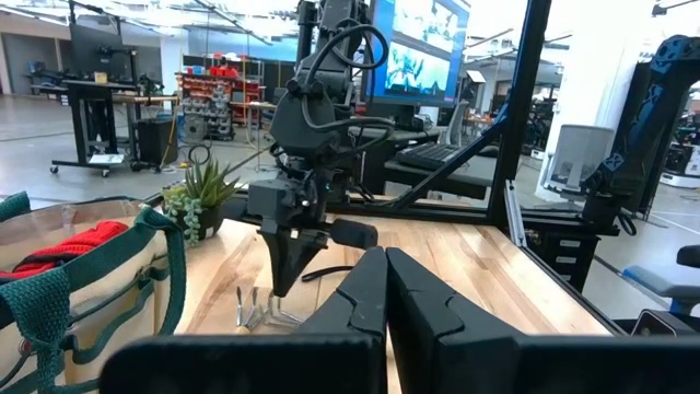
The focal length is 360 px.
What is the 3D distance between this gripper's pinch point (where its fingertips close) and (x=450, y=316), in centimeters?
4.6

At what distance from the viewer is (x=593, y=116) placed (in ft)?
10.416

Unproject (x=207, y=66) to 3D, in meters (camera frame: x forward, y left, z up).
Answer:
(4.210, 1.744, 1.601)

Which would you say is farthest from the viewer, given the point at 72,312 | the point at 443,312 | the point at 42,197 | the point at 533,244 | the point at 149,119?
the point at 149,119

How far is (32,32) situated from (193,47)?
185.5cm

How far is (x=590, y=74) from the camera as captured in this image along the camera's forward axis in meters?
3.164

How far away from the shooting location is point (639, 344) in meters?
0.035

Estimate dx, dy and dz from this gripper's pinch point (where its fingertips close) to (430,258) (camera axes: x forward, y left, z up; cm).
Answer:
(48.3, -11.9, -7.9)

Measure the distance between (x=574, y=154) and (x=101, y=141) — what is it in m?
4.343

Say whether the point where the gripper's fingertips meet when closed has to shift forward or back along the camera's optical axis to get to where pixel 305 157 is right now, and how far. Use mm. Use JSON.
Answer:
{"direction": "forward", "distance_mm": 219}

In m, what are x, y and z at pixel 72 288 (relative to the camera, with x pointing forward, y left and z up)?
(0.175, 0.140, -0.044)

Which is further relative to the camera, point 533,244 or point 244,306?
point 533,244

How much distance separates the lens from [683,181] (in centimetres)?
355.4

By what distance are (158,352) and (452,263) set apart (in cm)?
58.7

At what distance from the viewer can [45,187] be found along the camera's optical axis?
106.96 inches

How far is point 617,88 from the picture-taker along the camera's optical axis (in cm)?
305.8

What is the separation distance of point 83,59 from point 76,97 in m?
0.381

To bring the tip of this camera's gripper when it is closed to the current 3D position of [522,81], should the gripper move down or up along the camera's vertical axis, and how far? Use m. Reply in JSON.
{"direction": "up", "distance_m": 0.251}

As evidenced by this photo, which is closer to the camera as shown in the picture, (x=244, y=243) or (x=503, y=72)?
(x=244, y=243)

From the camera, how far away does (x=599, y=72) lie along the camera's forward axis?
3.109 m

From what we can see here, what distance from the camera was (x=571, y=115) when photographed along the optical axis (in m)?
3.304

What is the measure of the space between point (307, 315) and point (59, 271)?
293 mm

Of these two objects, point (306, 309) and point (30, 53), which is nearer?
point (306, 309)

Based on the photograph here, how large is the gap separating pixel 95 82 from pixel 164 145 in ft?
2.577

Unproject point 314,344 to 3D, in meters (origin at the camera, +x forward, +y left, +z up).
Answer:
(0.035, 0.004, -0.014)

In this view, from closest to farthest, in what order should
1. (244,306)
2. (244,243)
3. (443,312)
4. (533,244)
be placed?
(443,312)
(244,306)
(244,243)
(533,244)

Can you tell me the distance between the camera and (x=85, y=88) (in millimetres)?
3223
